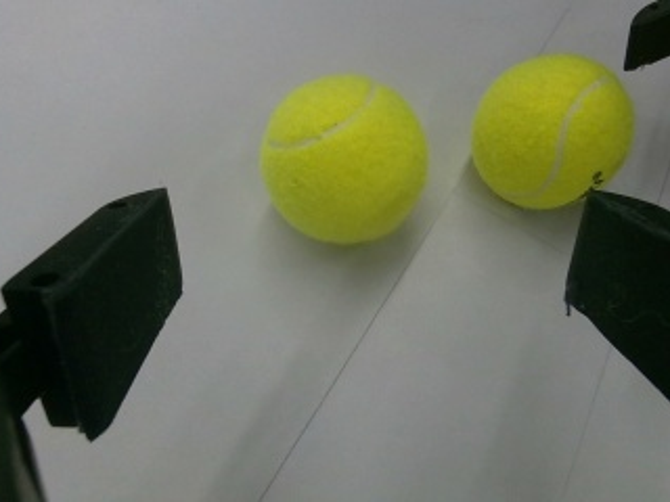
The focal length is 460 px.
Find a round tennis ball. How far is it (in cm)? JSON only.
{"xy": [553, 118], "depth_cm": 17.4}
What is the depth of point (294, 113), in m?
0.161
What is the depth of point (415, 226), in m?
0.214
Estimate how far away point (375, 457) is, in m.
0.165
